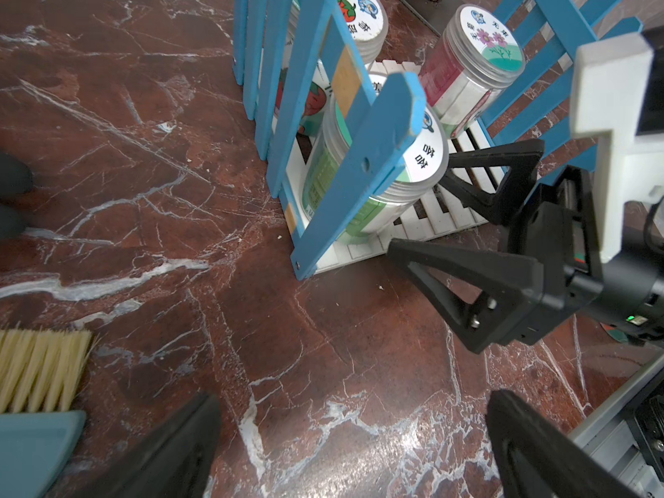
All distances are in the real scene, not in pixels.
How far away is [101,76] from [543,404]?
1.567ft

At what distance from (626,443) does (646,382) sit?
90mm

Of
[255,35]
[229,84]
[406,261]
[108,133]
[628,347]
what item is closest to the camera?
[406,261]

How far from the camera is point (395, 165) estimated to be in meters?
0.102

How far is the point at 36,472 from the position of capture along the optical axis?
14.9 cm

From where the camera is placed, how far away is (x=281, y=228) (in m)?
0.239

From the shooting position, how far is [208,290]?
207mm

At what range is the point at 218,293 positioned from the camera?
0.208 meters

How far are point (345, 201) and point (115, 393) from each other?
0.562 feet

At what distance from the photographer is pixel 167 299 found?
7.77 inches

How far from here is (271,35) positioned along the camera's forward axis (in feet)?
0.545

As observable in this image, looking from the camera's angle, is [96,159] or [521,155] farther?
[96,159]

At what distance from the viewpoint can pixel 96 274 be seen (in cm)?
19.0

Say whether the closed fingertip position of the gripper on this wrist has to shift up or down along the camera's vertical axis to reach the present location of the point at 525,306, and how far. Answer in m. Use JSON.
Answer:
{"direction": "up", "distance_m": 0.025}

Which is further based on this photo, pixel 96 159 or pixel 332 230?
pixel 96 159

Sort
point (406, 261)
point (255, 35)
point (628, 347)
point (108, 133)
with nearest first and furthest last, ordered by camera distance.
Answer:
point (406, 261)
point (255, 35)
point (108, 133)
point (628, 347)

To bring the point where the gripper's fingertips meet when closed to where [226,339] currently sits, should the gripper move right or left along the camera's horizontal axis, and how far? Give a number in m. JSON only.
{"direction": "left", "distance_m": 0.079}

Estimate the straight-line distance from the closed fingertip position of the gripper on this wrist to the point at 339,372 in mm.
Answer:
125

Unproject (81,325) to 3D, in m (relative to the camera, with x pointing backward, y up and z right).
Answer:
(-0.180, -0.043, -0.149)

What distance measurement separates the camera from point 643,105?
0.320 feet

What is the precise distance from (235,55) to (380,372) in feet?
0.940

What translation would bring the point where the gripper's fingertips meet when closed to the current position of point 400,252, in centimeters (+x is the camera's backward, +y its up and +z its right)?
(-7.3, 4.8, 3.5)

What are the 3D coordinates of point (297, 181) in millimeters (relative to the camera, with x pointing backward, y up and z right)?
(-238, 53, -28)

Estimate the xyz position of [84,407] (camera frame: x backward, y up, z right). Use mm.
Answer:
(-167, -83, -138)

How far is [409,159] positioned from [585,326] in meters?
0.332

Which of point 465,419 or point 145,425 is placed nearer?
point 145,425

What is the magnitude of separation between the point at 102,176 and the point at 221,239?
8.9 cm
